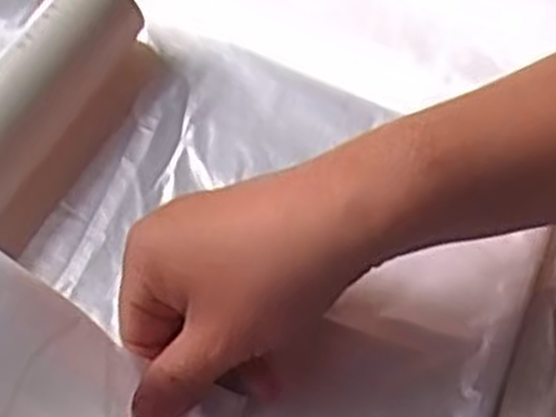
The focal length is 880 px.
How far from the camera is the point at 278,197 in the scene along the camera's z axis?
0.963 feet

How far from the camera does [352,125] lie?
1.313 feet

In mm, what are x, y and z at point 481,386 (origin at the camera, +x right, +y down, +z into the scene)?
(80, 70, 338)

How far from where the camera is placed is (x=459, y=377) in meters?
0.340

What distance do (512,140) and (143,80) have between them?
0.193 meters

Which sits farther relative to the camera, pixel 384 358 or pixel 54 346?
pixel 384 358

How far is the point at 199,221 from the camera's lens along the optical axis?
30.5 centimetres

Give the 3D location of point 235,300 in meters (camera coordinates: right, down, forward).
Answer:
(-0.014, 0.031, 0.293)

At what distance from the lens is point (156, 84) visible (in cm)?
41.1

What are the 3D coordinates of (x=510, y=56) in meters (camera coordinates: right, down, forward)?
(0.111, -0.073, 0.415)

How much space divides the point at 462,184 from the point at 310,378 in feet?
0.357

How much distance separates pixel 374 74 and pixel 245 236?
0.151 metres

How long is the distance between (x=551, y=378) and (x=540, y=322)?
0.024 metres

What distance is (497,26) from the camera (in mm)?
423

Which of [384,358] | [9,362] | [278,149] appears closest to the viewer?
[9,362]

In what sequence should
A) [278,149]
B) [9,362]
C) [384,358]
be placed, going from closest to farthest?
[9,362] < [384,358] < [278,149]

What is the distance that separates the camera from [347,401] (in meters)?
0.341

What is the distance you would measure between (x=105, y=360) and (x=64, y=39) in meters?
0.140

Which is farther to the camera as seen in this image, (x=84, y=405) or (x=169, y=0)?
(x=169, y=0)

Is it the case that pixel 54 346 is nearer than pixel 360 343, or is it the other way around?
pixel 54 346

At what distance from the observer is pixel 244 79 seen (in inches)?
16.27

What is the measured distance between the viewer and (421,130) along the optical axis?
0.947 feet
